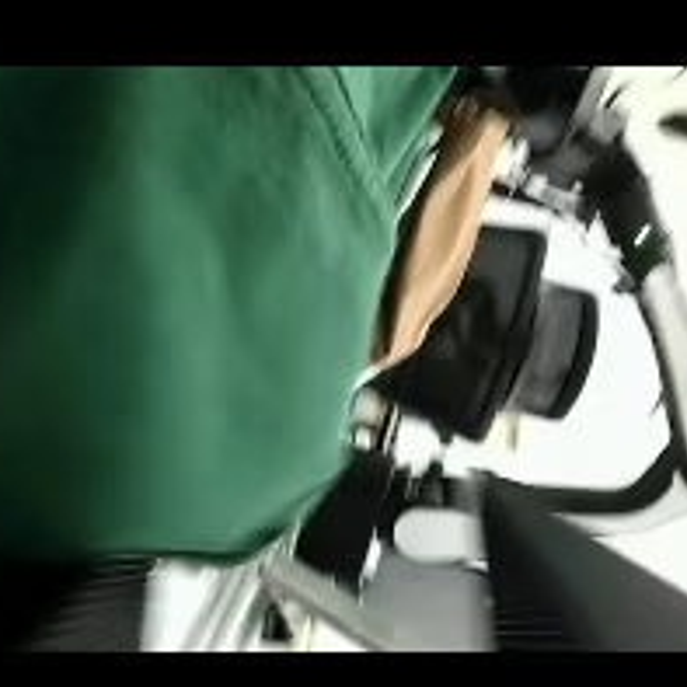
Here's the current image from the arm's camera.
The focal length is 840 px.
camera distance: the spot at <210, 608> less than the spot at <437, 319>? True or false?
True.

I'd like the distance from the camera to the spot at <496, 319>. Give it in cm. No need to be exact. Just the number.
174

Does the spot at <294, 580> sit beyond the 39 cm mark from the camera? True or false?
True.

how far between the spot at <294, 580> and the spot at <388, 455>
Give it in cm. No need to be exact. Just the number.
20

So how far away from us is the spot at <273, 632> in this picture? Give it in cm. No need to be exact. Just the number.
82

